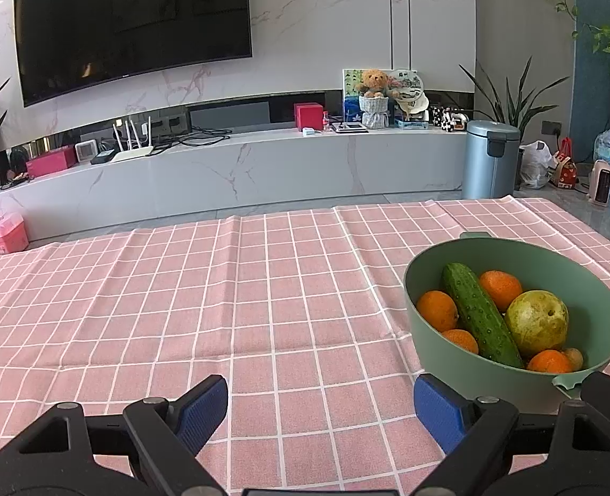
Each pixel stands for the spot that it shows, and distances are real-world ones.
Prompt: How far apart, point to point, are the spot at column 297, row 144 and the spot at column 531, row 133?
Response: About 1.47 metres apart.

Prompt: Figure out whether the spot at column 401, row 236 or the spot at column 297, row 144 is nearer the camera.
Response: The spot at column 401, row 236 is closer.

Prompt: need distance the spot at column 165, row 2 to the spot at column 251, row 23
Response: Best guess: 0.43 metres.

